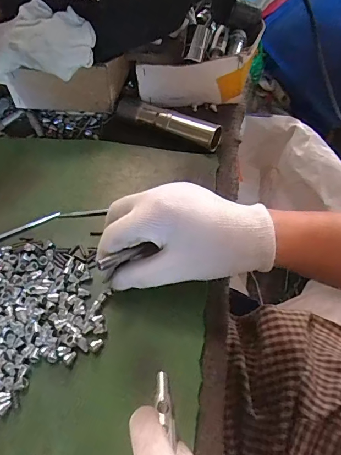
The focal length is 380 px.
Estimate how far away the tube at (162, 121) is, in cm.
42.3
